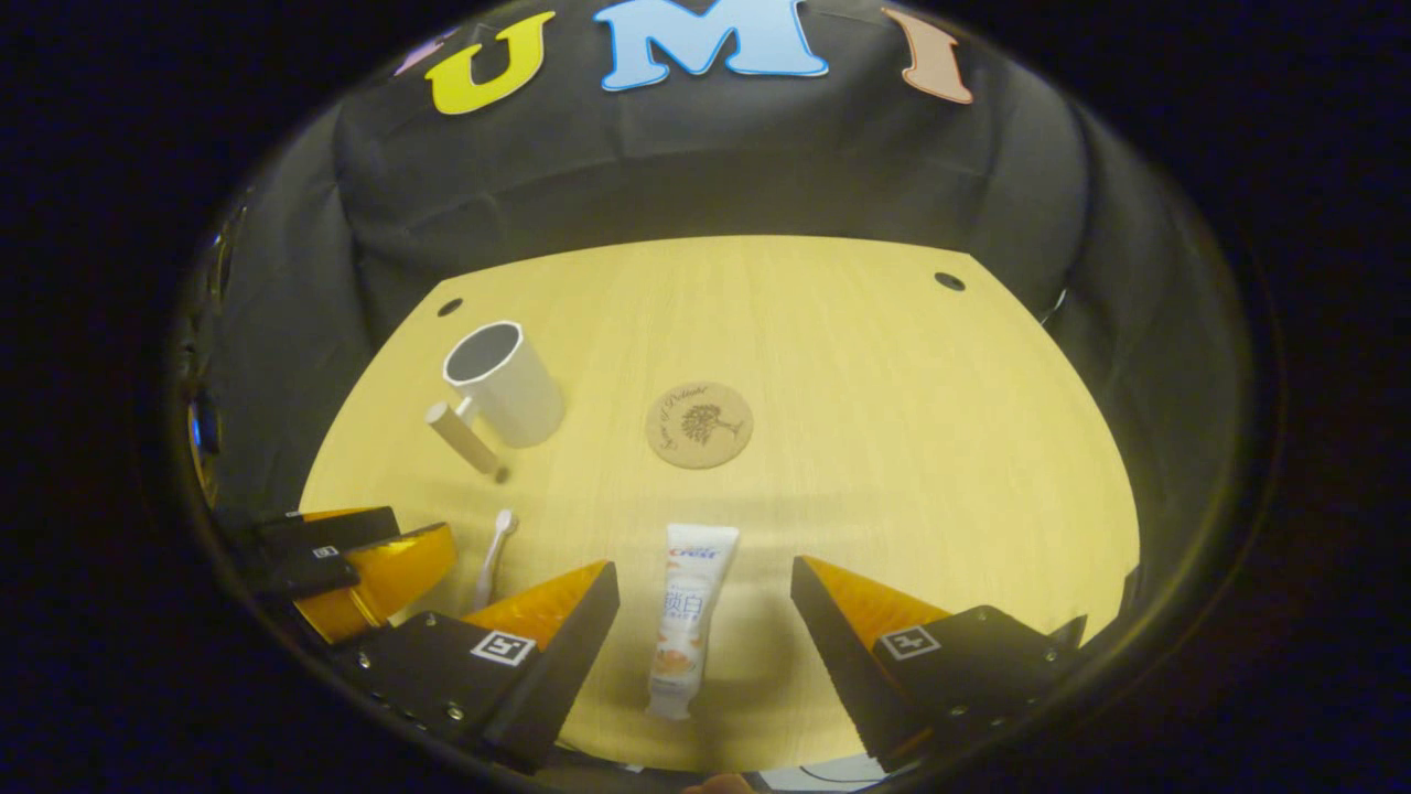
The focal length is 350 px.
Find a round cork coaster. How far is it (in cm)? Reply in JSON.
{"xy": [698, 417], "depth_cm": 30.3}
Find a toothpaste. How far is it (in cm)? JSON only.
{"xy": [698, 544], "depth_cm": 20.7}
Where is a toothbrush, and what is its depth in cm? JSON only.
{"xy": [507, 519], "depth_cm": 23.1}
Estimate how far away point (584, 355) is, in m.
0.375
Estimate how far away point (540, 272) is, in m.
0.551
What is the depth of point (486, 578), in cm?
19.9
